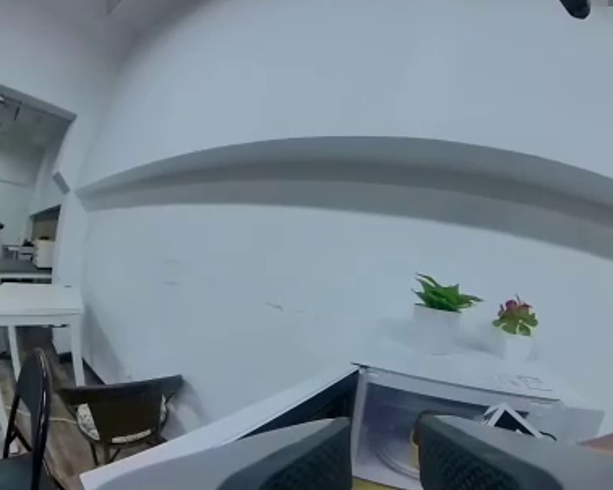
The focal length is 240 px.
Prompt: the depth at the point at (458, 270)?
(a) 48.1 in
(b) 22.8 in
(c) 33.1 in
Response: (b) 22.8 in

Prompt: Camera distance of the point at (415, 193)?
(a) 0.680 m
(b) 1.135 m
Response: (a) 0.680 m

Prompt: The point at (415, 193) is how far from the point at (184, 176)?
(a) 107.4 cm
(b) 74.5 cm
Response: (a) 107.4 cm

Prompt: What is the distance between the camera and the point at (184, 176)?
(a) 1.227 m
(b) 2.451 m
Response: (a) 1.227 m

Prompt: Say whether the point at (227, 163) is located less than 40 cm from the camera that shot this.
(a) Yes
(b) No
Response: (b) No

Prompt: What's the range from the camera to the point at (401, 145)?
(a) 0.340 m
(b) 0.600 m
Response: (b) 0.600 m

